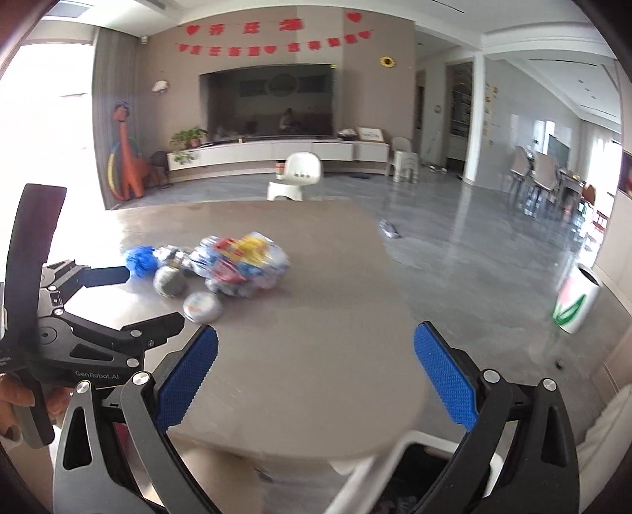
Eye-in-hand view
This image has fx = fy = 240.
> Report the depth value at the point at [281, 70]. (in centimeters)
211.2cm from the camera.
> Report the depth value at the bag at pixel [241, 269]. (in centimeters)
30.6cm from the camera.
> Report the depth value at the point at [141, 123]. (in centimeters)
225.5cm from the camera.
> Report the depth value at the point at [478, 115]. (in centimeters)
248.8cm from the camera.
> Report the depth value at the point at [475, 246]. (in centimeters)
137.6cm from the camera.
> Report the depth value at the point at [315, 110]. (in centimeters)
239.6cm from the camera.
